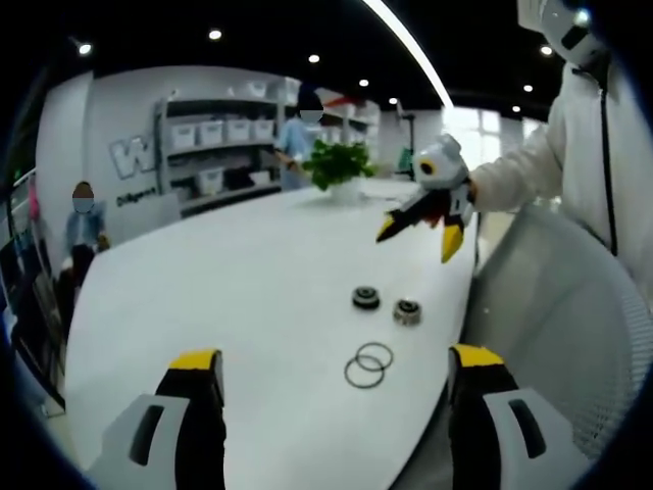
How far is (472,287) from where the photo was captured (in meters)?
0.378

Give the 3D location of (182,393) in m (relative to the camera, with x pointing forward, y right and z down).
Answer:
(0.056, -0.059, 0.057)

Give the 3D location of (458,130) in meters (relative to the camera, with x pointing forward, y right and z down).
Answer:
(3.833, 2.935, -2.774)

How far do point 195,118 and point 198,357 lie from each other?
2937 mm

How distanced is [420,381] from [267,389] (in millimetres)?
165

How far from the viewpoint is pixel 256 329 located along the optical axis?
277 millimetres

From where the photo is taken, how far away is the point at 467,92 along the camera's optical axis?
2882 mm

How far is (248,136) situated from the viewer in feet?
6.858

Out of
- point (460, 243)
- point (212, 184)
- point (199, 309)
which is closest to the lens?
point (460, 243)

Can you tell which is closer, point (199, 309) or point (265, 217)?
point (199, 309)

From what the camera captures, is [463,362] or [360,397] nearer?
[463,362]

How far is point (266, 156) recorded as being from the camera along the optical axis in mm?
2892

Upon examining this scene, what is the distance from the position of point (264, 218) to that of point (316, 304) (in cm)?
58.1

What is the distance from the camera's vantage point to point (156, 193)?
6.108 feet

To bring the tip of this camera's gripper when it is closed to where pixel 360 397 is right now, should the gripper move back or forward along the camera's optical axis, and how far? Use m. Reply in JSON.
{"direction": "forward", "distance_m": 0.066}

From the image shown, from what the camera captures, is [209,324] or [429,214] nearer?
[209,324]

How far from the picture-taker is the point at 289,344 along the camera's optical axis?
0.253m

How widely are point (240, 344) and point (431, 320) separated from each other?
0.876 ft

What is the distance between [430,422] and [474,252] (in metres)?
0.462

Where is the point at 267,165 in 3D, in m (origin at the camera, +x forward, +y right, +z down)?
(2.955, -0.945, -1.248)

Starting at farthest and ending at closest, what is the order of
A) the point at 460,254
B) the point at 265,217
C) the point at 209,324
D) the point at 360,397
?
the point at 265,217
the point at 460,254
the point at 209,324
the point at 360,397

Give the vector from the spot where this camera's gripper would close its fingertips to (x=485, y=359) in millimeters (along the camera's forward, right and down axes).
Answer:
(-40, 70, -6)

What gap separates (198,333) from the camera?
0.258 metres

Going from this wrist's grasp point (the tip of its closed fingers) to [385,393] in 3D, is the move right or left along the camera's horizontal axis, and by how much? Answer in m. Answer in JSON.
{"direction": "right", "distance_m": 0.051}

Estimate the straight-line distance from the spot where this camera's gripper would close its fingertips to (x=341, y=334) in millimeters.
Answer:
163

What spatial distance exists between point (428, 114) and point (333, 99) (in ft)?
7.874

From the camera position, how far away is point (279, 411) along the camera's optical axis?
165 mm
